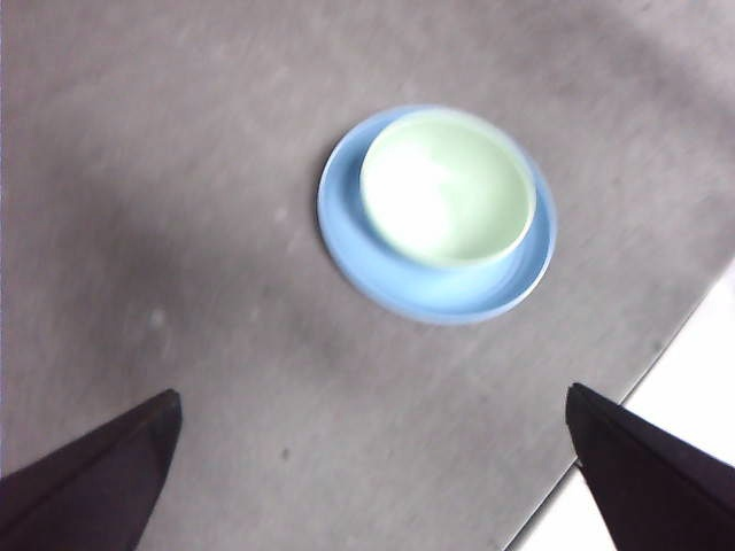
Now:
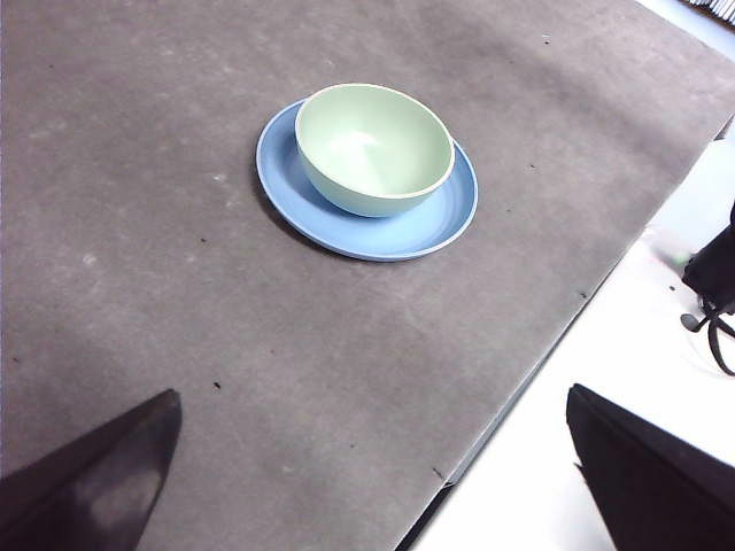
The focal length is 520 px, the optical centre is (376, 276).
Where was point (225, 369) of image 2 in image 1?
[292, 436]
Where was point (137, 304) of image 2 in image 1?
[206, 369]
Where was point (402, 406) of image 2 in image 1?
[462, 478]
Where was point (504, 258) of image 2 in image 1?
[576, 303]
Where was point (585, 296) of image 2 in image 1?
[658, 348]
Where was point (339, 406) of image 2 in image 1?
[400, 479]
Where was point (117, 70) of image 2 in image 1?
[170, 79]
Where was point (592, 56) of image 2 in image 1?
[696, 25]
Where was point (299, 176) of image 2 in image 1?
[362, 209]
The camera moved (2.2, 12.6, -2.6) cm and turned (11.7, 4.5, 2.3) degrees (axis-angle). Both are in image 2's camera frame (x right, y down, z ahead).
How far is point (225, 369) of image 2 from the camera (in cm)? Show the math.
In image 1: (292, 436)
Lens distortion: small
Without the rotation = (292, 436) rotated by (-11.7, -4.5, -2.3) degrees = (249, 570)
Disparity in y = 570 - 369 = 201 px
Pixels from centre = 570 - 276 = 294 px
Depth = (focal length * move down - pixels from centre * move ahead) / disparity = (520 * 12.6 - 294 * (-2.6)) / 201 = (6552 - (-764.4)) / 201 = 7316.4 / 201 = 36.4 cm
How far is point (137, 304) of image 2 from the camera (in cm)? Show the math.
In image 1: (206, 369)
Lens distortion: small
Without the rotation = (206, 369) rotated by (-11.7, -4.5, -2.3) degrees = (153, 498)
Disparity in y = 498 - 304 = 194 px
Pixels from centre = 498 - 276 = 222 px
Depth = (focal length * move down - pixels from centre * move ahead) / disparity = (520 * 12.6 - 222 * (-2.6)) / 194 = (6552 - (-577.2)) / 194 = 7129.2 / 194 = 36.7 cm
